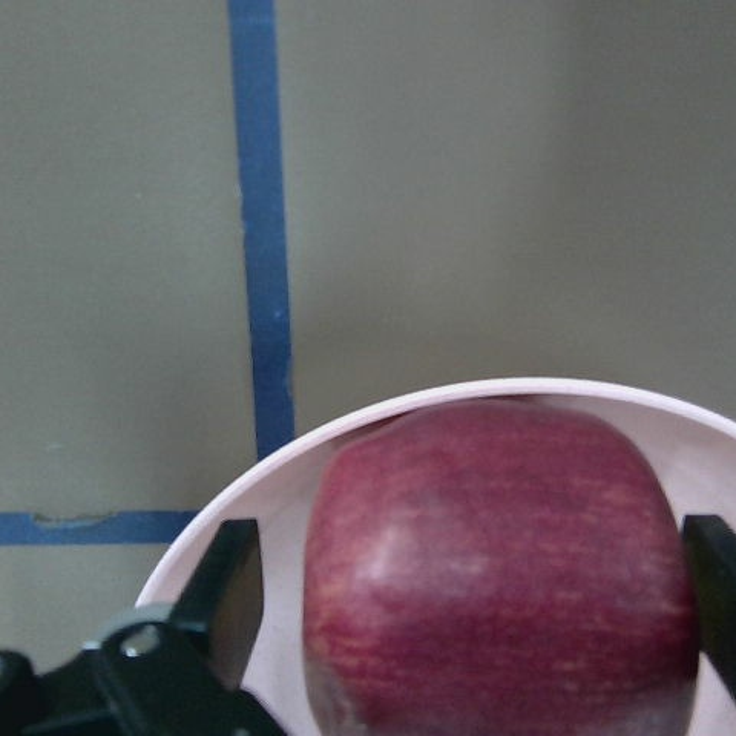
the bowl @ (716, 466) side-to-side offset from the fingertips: 2.3 inches right
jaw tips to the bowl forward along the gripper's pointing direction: 0.6 inches
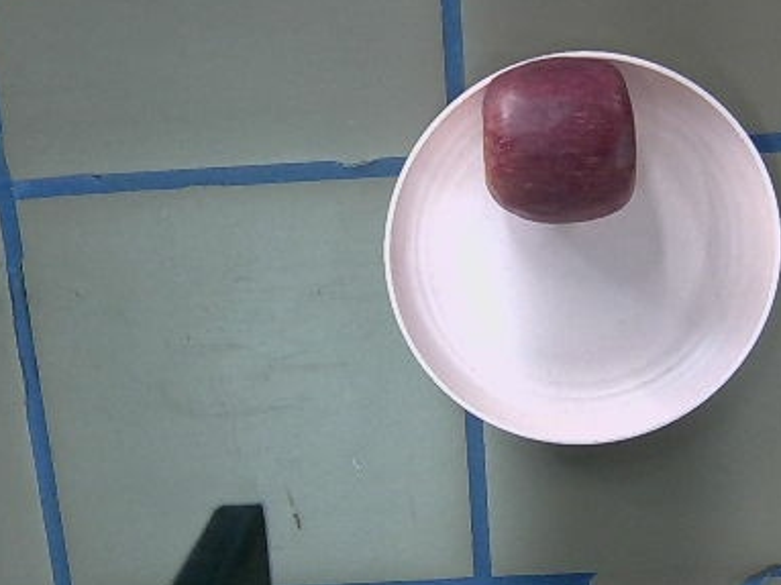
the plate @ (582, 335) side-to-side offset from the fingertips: 1.3 inches right
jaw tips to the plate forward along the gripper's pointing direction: 13.4 inches
